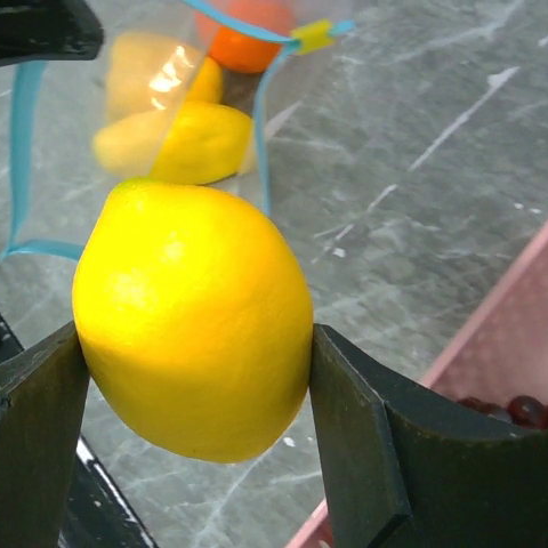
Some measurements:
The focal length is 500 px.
1. Which way does the yellow fruit located at 191,297 travel if it's shoved outward, away from the photo's middle, right or left?
Left.
2. Seen through the front of a slide of this image, which side holds the yellow fruit located at 191,297, left or right?
Left.
3. Suppose we store range-from-camera for the orange located at 244,54 and the yellow fruit located at 191,297. Which gets the maximum of the two ranges, the yellow fruit located at 191,297 or the orange located at 244,54?
The orange.
